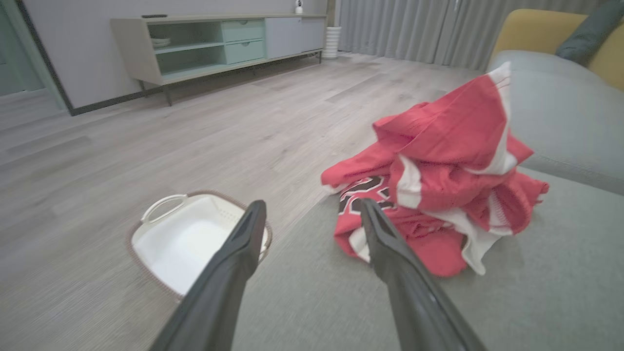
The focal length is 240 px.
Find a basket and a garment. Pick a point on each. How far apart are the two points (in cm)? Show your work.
Basket: pixel (185, 238), depth ≈ 59.8 cm
Garment: pixel (438, 181), depth ≈ 19.7 cm
Difference across the image ≈ 44.6 cm
Depth difference = 59.8 − 19.7 = 40.1 cm
Straight-line distance = √(difference across the image² + depth difference²) = √(44.6² + 40.1²) = 60.0 cm
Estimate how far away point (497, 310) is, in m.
0.18
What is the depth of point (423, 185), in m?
0.20
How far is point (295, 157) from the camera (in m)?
1.11
